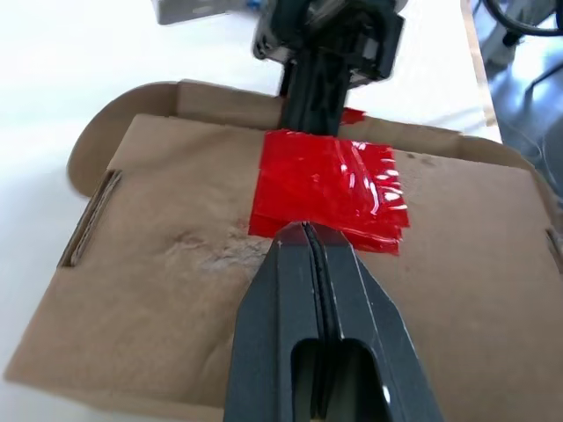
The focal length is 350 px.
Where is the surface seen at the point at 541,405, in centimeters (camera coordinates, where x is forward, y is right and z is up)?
(8.0, 6.1, -4.5)

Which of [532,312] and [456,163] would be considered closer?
[532,312]

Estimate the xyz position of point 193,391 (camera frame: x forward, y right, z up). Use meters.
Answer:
(0.079, -0.020, -0.041)

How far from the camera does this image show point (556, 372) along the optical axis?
8.0 centimetres

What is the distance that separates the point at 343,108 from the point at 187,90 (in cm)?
7.0

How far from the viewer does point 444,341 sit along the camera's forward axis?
0.093 meters

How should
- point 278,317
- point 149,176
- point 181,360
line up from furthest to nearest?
point 149,176 → point 181,360 → point 278,317

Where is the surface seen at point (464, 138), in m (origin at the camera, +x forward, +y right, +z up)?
(0.153, 0.082, 0.033)

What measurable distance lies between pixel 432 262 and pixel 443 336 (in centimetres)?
2.3

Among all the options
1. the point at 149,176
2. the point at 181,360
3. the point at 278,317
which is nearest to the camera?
the point at 278,317

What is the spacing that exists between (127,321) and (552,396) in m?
0.103

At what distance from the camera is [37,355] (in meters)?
0.081

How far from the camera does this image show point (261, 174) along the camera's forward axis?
11.8 cm

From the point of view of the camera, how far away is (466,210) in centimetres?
12.0

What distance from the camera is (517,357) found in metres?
0.086

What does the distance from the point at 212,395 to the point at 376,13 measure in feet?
0.414

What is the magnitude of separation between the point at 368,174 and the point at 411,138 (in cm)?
4.9

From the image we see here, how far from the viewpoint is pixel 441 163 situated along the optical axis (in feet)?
0.440

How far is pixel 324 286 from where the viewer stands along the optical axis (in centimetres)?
6.4

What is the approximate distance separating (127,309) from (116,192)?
0.128 ft

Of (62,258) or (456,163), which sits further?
(456,163)

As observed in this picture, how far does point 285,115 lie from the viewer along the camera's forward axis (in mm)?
123
